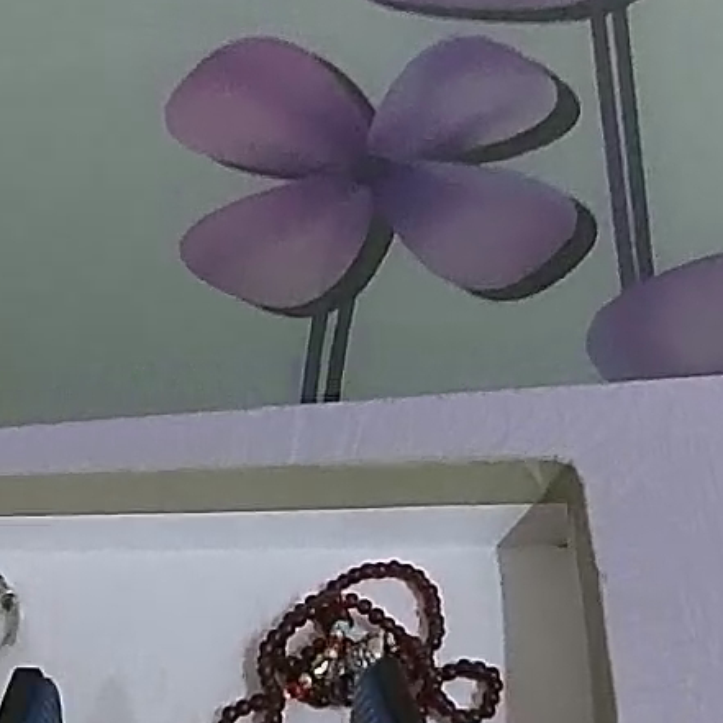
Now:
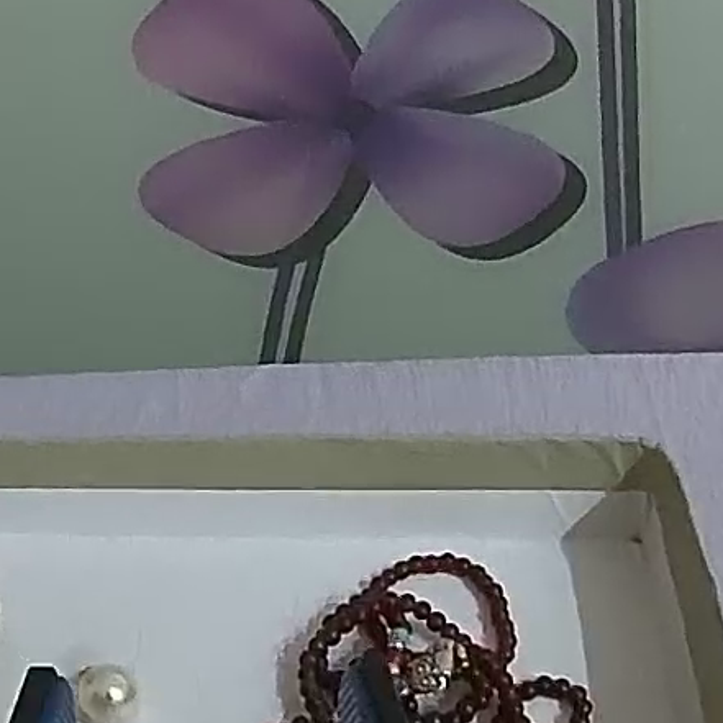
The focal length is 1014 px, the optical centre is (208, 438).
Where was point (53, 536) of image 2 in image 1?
[71, 554]
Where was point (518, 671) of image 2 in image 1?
[443, 656]
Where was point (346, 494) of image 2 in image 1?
[314, 512]
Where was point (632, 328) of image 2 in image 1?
[650, 357]
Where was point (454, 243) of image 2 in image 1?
[476, 286]
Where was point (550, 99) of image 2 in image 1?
[556, 145]
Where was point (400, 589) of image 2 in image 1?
[349, 590]
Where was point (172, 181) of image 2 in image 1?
[210, 239]
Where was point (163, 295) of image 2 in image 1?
[207, 345]
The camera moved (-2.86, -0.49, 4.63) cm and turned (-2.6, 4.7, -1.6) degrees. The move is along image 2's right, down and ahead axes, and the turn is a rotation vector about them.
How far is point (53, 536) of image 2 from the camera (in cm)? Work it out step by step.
In image 1: (71, 554)
Lens distortion: small
Without the rotation = (71, 554) rotated by (2.6, -4.7, 1.6) degrees = (-17, 504)
Disparity in x = -17 - 53 = -70 px
Pixels from centre = -17 - 208 = -225 px
Depth = (focal length * move right - pixels from centre * move ahead) / disparity = (1014 * (-2.86) - (-225) * 4.63) / (-70) = (-2900.04 - (-1041.75)) / (-70) = -1858.29 / (-70) = 26.5 cm
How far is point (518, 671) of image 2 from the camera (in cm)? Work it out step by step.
In image 1: (443, 656)
Lens distortion: too large to triangulate
Depth ≈ 20.7 cm
